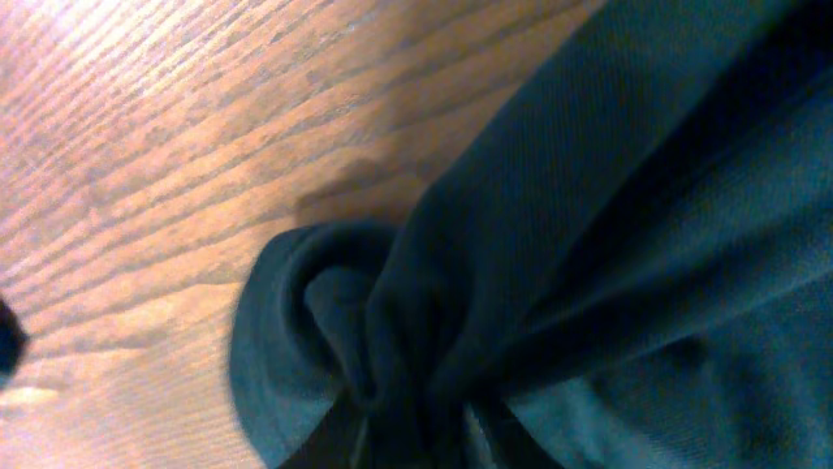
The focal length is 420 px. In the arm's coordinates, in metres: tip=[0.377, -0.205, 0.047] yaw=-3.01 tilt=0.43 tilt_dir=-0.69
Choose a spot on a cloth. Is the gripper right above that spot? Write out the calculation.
Cloth: at (579, 325)
Where the gripper would land: (465, 311)
Offset right in the picture ≈ 0.036 m
Offset up in the picture ≈ 0.004 m
Picture right, in the arm's axes = (cos(yaw), sin(yaw)) = (cos(-3.01), sin(-3.01)) = (-0.991, -0.131)
Picture up, in the arm's axes = (-sin(yaw), cos(yaw)) = (0.131, -0.991)
Move = offset right × picture right + offset up × picture up = 0.036 × (-0.991, -0.131) + 0.004 × (0.131, -0.991) = (-0.035, -0.009) m
Goal = tip + move = (0.377, -0.205) + (-0.035, -0.009) = (0.342, -0.214) m
Distance to move = √((-0.035)² + (-0.009)²) = 0.036 m
Lined up (within 0.02 m)? 0.036 ≥ 0.02, so no
